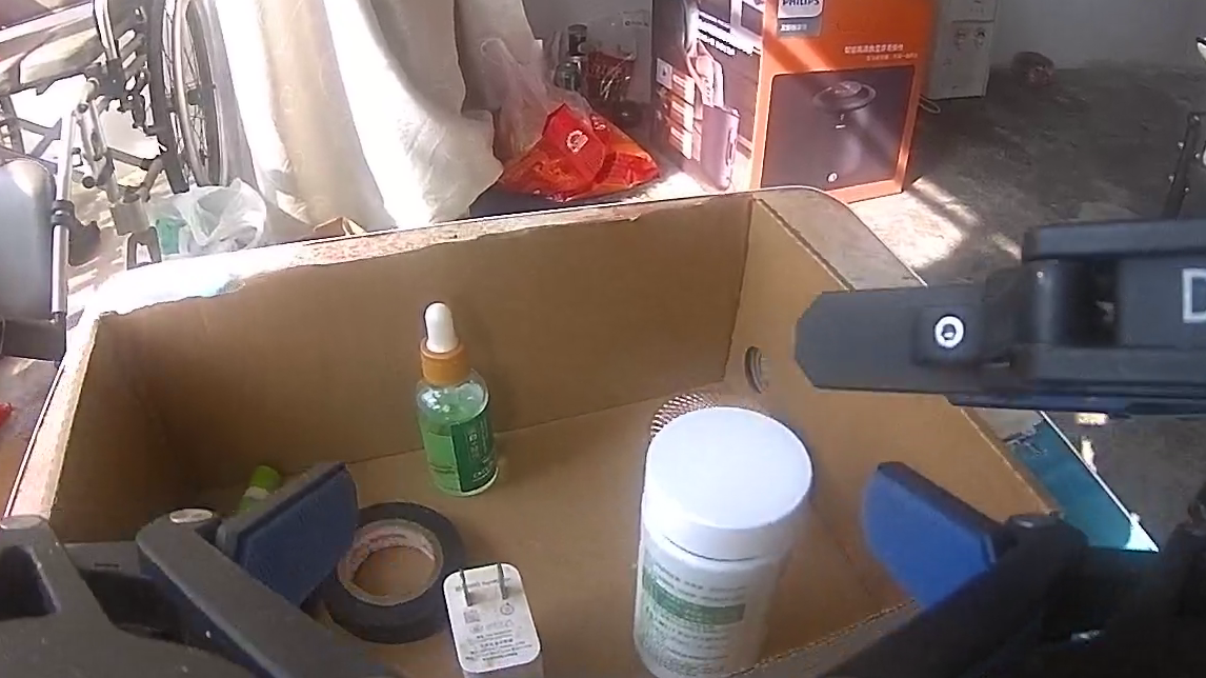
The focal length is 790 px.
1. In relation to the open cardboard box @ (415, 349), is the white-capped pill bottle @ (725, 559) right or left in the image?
right
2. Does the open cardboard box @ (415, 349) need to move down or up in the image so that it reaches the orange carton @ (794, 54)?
up
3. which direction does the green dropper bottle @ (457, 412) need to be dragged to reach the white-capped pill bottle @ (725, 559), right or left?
right
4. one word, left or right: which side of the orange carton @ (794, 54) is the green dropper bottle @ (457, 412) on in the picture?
left
